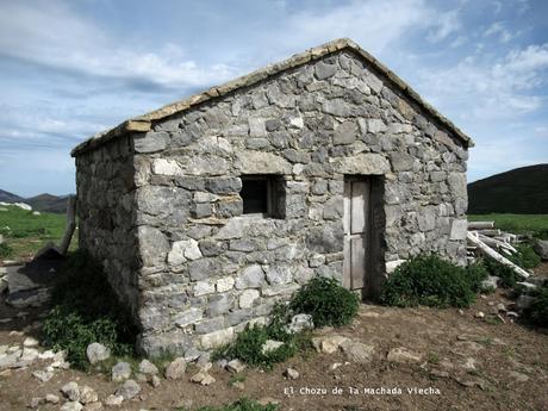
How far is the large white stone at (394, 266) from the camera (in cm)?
726.8
